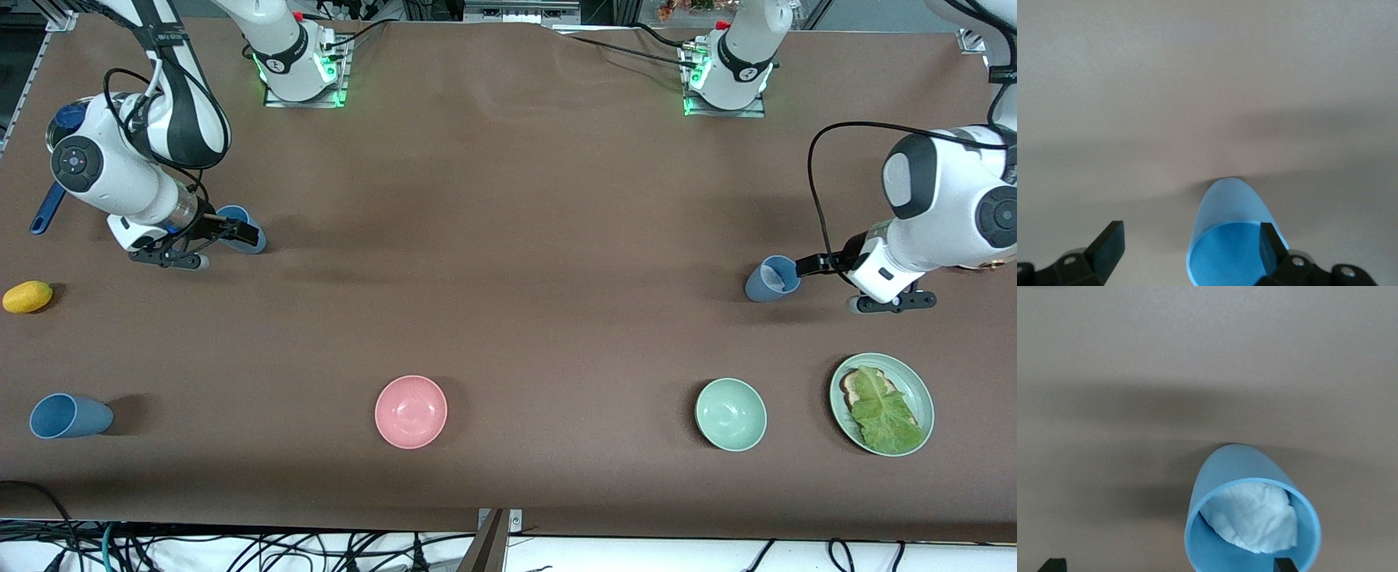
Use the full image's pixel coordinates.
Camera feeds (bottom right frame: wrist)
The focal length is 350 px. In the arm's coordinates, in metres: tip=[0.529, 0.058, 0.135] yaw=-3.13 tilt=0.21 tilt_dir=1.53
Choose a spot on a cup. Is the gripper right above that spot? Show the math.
Cup: pixel (1249, 521)
Where the gripper would land: (1182, 458)
Gap right in the picture ≈ 0.049 m
Gap up in the picture ≈ -0.025 m
Picture right, in the arm's axes = (cos(yaw), sin(yaw)) = (cos(-3.13), sin(-3.13)) = (-1.000, -0.012)
Picture up, in the arm's axes = (-sin(yaw), cos(yaw)) = (0.012, -1.000)
Move = gap right × picture right + gap up × picture up = 0.049 × (-1.000, -0.012) + (-0.025) × (0.012, -1.000) = (-0.049, 0.024) m
Goal = tip + move = (0.529, 0.058) + (-0.049, 0.024) = (0.480, 0.082) m
Length of the move = √((-0.049)² + 0.024²) = 0.055 m
Lined up (within 0.02 m)? 0.055 ≥ 0.02, so no
